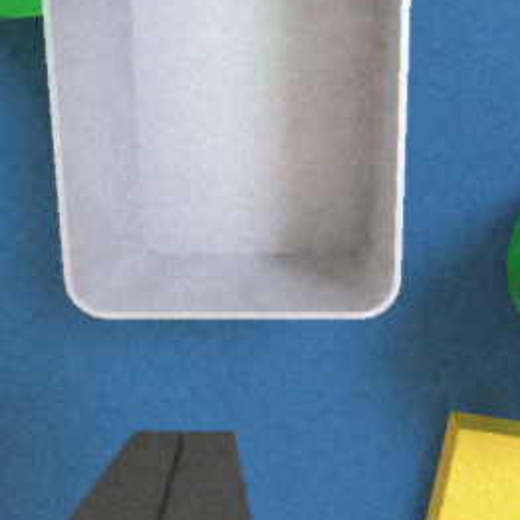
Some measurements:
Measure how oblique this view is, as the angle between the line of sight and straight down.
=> 12 deg
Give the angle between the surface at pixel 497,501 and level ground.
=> 0 deg
